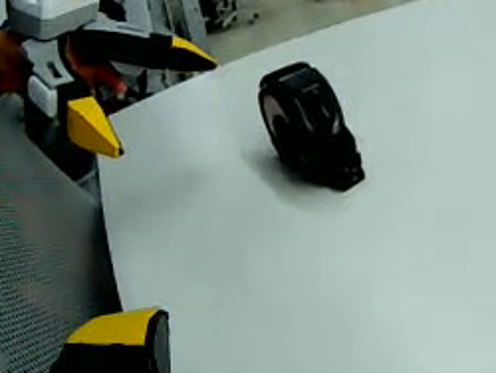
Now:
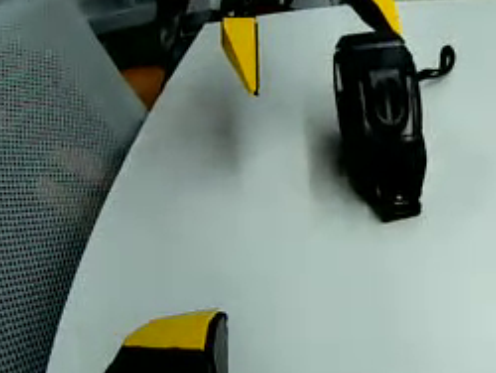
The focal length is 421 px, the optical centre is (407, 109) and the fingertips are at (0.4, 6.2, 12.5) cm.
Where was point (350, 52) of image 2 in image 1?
[276, 84]
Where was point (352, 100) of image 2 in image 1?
[292, 113]
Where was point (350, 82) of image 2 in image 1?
[287, 102]
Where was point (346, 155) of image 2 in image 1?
[296, 158]
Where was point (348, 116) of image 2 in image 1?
[285, 131]
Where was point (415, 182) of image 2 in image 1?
[355, 156]
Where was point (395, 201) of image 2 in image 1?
[347, 173]
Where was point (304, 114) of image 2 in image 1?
[238, 151]
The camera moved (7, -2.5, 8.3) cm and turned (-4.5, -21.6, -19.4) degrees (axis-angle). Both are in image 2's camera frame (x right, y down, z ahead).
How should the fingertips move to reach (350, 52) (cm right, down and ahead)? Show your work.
In image 1: (276, 84)
Lens distortion: small
Corrected for the turn = (276, 84) rotated by (4.5, 21.6, 19.4) degrees = (456, 38)
Shift in x = 456 - 350 = 106 px
Pixels from centre = 456 - 407 = 49 px
Depth = (focal length * move right - pixels from centre * move ahead) / shift = (421 * 7 - 49 * 8.3) / 106 = (2947 - 406.7) / 106 = 2540.3 / 106 = 24.0 cm
Right of the camera = (x - centre x) * depth / focal length = (350 - 407) * 24.0 / 421 = -3.2 cm
Down from the camera = (y - centre y) * depth / focal length = (52 - 109) * 24.0 / 421 = -3.2 cm
Offset = (right, down, depth) - fingertips = (-3.2, -3.2, 24.0) - (0.4, 6.2, 12.5) = (-3.6, -9.4, 11.5) cm
Would the fingertips close on that exact spot? no
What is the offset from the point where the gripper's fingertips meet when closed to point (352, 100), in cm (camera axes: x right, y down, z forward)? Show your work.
In image 1: (292, 113)
Lens distortion: small
Corrected for the turn = (292, 113) rotated by (4.5, 21.6, 19.4) degrees = (461, 69)
Shift in x = 461 - 352 = 109 px
Pixels from centre = 461 - 407 = 54 px
Depth = (focal length * move right - pixels from centre * move ahead) / shift = (421 * 7 - 54 * 8.3) / 109 = (2947 - 448.2) / 109 = 2498.8 / 109 = 22.9 cm
Right of the camera = (x - centre x) * depth / focal length = (352 - 407) * 22.9 / 421 = -3.0 cm
Down from the camera = (y - centre y) * depth / focal length = (100 - 109) * 22.9 / 421 = -0.5 cm
Offset = (right, down, depth) - fingertips = (-3.0, -0.5, 22.9) - (0.4, 6.2, 12.5) = (-3.4, -6.7, 10.4) cm
Would the fingertips close on that exact spot? no
